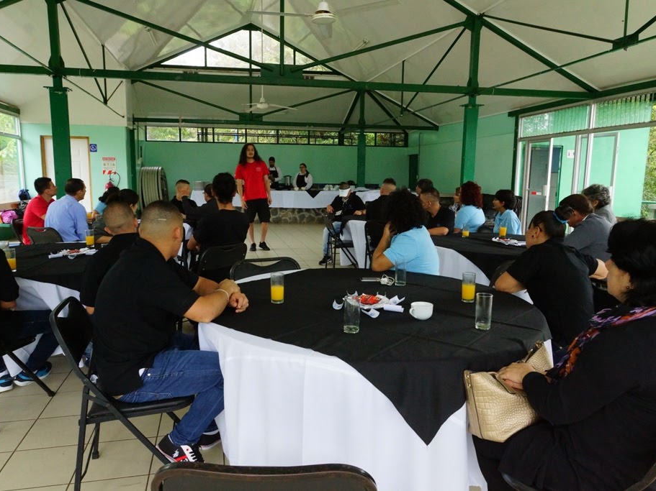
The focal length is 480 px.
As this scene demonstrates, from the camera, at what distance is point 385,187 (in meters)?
6.57

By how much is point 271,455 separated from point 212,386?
414 mm

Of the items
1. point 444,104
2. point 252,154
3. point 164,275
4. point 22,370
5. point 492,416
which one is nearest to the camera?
point 492,416

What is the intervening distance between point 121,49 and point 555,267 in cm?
1087

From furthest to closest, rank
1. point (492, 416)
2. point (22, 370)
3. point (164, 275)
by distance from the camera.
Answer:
point (22, 370) → point (164, 275) → point (492, 416)

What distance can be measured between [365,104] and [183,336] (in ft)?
45.6

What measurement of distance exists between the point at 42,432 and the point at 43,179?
3.57 m

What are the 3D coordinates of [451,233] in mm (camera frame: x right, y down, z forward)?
(1332, -133, 5196)

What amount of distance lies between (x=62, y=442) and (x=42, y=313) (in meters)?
0.92

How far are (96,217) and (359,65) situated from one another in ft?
30.3

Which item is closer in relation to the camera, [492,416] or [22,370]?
[492,416]

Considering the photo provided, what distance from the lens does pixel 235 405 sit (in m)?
1.82

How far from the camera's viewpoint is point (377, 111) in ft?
51.4

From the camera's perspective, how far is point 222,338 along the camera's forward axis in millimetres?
1868

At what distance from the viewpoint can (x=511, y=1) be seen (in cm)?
711

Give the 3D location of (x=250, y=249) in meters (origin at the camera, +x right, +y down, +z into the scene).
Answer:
(-1.34, 0.06, 8.25)

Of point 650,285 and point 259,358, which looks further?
point 259,358

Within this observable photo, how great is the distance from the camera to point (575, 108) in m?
9.56

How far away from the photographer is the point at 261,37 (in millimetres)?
12896

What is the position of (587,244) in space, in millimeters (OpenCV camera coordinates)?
(2037, -11, 3799)

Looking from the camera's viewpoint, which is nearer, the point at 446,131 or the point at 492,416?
the point at 492,416

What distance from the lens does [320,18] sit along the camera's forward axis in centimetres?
558

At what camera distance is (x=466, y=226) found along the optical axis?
5424mm
